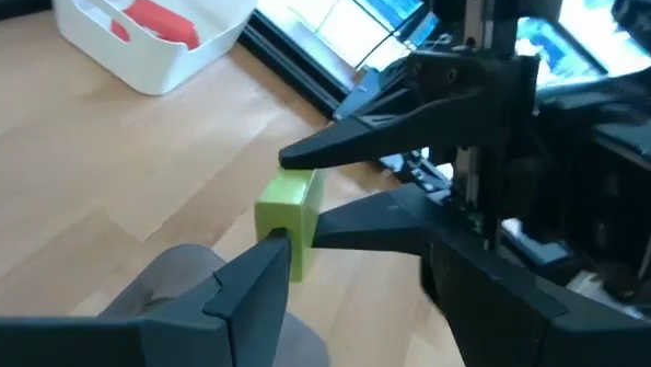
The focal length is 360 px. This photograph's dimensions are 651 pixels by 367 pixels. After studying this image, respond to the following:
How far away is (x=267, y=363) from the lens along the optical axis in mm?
84

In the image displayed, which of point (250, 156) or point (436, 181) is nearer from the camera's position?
point (250, 156)

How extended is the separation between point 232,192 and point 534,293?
0.345 meters

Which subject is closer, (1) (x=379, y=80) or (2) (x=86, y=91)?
(2) (x=86, y=91)

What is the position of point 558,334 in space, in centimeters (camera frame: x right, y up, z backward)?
(3.6, -2.3, -5.4)

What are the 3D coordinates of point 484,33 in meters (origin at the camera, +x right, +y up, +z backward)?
(0.066, 0.062, -0.147)

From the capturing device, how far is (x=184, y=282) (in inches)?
9.69

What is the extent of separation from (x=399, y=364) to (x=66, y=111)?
422 millimetres

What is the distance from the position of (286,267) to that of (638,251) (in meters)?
0.124

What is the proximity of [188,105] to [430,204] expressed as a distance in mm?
333

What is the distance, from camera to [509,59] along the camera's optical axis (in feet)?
0.459

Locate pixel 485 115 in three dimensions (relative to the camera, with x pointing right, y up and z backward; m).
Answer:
(0.064, 0.027, -0.142)

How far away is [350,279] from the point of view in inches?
16.04

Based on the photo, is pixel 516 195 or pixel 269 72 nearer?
pixel 516 195

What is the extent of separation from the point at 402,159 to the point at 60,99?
0.428m

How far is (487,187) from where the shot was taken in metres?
0.165

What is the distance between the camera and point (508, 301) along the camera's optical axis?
2.64 inches

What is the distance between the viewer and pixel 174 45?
0.330 m

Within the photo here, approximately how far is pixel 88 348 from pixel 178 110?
407mm

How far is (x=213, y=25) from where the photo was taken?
0.482 m

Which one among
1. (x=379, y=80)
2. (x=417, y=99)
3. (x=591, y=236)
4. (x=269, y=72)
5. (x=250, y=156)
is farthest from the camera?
(x=379, y=80)

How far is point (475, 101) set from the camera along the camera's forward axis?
14.0cm

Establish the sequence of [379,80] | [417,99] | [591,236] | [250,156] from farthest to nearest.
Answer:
[379,80] > [250,156] > [417,99] > [591,236]
